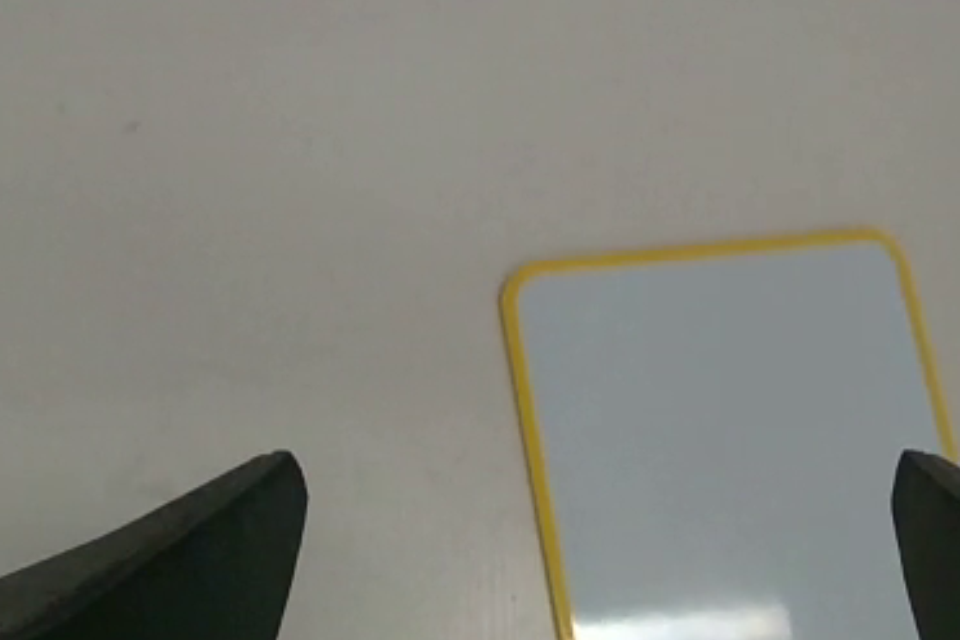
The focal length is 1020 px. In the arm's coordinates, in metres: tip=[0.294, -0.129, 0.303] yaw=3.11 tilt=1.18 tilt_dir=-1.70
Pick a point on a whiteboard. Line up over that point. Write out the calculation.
Whiteboard: at (723, 396)
Spot straight below the gripper: (438, 588)
Error right in the image ≈ 0.127 m
Error up in the image ≈ 0.089 m
Image right, in the arm's axes = (cos(yaw), sin(yaw)) = (cos(3.11), sin(3.11)) = (-1.000, 0.032)
Image up, in the arm's axes = (-sin(yaw), cos(yaw)) = (-0.032, -1.000)
Move = error right * image right + error up * image up = 0.127 * (-1.000, 0.032) + 0.089 * (-0.032, -1.000) = (-0.130, -0.085) m
New position = tip + move = (0.294, -0.129) + (-0.130, -0.085) = (0.164, -0.214) m
Length of the move = sqrt((-0.130)^2 + (-0.085)^2) = 0.155 m
Already lined up (within 0.02 m)? 0.155 >= 0.02, so no
